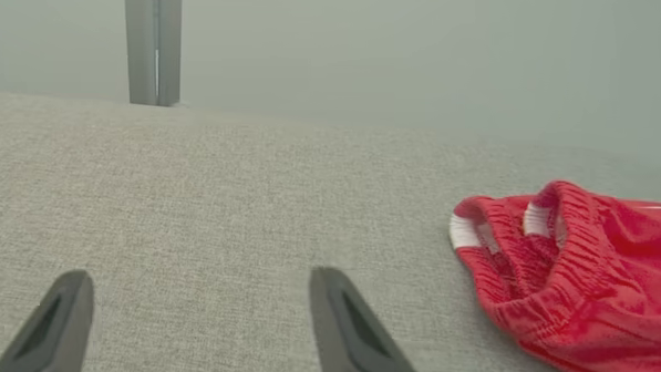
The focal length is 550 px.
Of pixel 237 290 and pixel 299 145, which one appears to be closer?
pixel 237 290

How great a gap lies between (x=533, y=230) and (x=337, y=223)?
9.5cm

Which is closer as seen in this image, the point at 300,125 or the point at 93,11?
the point at 300,125

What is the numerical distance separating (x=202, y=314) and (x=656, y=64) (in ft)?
2.29

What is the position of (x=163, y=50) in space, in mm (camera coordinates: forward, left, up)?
(664, 203, 170)

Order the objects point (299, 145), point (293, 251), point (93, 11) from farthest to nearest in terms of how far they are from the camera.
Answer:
point (93, 11)
point (299, 145)
point (293, 251)

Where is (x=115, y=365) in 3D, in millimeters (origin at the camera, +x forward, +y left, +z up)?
(196, 82, -70)

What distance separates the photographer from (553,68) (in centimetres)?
73.9

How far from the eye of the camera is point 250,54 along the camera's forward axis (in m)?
0.69

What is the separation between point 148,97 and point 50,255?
487mm

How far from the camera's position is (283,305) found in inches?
9.64

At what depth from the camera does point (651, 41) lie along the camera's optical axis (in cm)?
73.8

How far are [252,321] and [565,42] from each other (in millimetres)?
613

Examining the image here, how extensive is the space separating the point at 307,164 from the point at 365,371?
28.3 centimetres

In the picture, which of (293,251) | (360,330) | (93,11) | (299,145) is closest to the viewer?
(360,330)

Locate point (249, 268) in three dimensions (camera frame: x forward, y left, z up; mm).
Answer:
(261, 38, -39)

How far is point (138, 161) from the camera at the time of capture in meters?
0.33

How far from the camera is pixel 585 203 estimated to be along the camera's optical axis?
11.37 inches

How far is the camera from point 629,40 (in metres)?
0.73

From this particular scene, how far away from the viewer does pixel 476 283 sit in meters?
0.27

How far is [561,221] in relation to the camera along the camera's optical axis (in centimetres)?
27.7

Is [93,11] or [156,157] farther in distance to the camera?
[93,11]

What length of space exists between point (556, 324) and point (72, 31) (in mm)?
615
